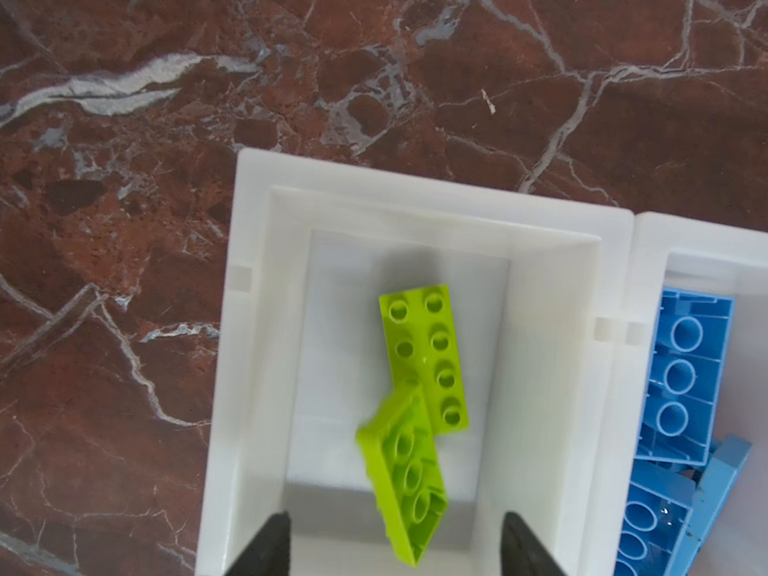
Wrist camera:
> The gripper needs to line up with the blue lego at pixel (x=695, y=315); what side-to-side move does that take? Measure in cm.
Right: 12.2 cm.
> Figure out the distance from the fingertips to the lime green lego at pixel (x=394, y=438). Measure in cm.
Roughly 5.8 cm.
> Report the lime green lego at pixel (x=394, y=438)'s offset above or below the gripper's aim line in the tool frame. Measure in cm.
Down: 2.0 cm.
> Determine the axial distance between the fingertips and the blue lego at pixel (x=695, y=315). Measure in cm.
Roughly 7.6 cm.
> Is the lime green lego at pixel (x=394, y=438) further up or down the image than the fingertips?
Up.
